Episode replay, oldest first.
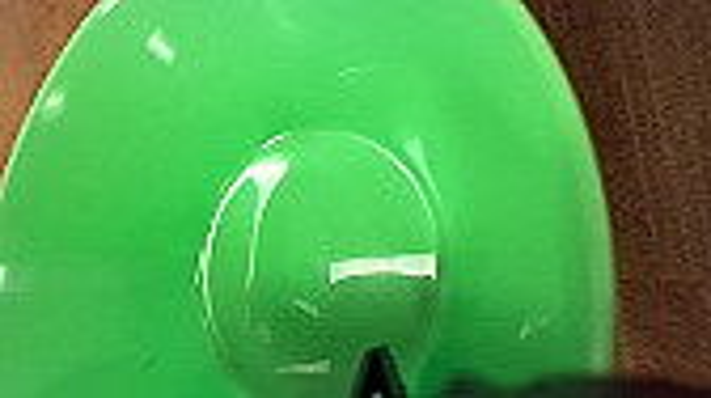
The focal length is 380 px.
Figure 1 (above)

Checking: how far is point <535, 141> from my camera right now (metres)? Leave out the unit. 0.085
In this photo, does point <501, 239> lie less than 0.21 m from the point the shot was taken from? yes
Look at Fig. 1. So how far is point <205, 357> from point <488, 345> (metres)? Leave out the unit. 0.150
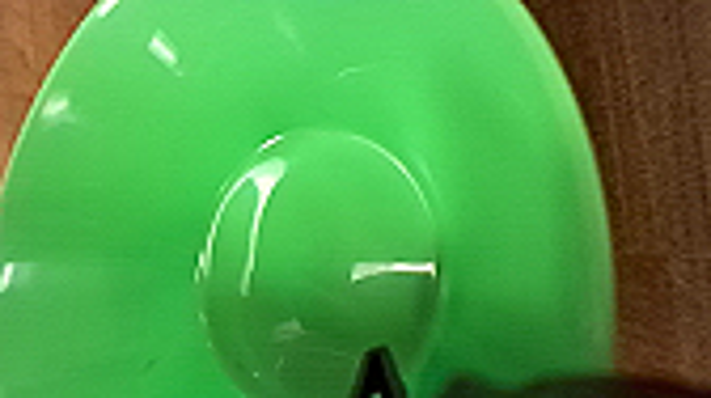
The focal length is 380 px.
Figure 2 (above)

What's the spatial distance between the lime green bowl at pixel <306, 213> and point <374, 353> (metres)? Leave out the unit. 0.097
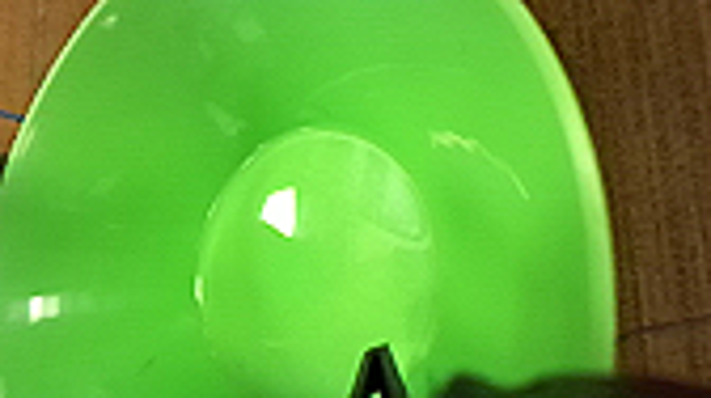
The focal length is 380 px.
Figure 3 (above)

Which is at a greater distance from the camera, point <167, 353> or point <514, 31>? point <167, 353>
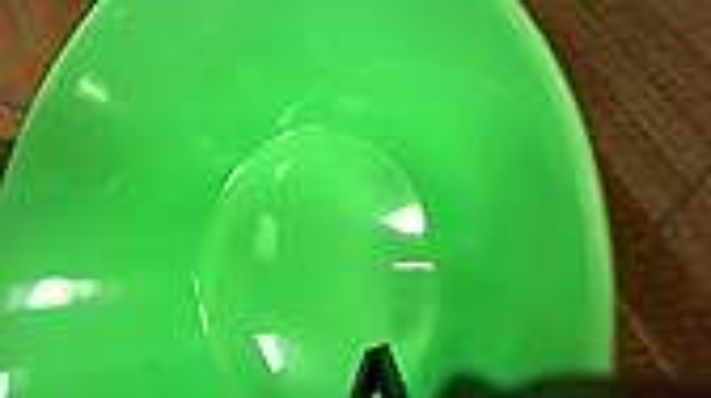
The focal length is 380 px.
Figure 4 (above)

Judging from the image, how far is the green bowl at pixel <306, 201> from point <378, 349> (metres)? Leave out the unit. 0.096
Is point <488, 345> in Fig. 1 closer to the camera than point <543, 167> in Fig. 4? no
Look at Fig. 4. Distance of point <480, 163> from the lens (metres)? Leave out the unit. 0.108
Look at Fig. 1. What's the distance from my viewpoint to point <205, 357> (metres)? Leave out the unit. 0.197
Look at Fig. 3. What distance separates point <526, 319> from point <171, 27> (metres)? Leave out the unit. 0.177
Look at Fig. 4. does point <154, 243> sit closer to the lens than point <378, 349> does no
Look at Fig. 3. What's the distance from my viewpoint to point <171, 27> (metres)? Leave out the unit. 0.168
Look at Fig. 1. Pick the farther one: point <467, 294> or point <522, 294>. point <467, 294>
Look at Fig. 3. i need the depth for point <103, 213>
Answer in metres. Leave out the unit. 0.190
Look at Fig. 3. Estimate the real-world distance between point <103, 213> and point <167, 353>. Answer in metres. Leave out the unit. 0.076
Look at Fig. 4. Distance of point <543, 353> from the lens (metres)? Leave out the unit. 0.076
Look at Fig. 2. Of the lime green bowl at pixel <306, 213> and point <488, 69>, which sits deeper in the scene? lime green bowl at pixel <306, 213>
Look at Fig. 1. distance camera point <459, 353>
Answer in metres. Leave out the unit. 0.120
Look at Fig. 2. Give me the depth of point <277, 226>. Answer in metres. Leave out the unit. 0.199
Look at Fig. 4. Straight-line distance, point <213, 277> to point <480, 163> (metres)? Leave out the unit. 0.154
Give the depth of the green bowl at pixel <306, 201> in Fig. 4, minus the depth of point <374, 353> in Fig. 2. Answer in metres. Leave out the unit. 0.082
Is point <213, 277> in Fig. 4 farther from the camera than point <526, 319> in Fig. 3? yes
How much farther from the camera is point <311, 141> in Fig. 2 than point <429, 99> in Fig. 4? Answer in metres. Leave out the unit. 0.074
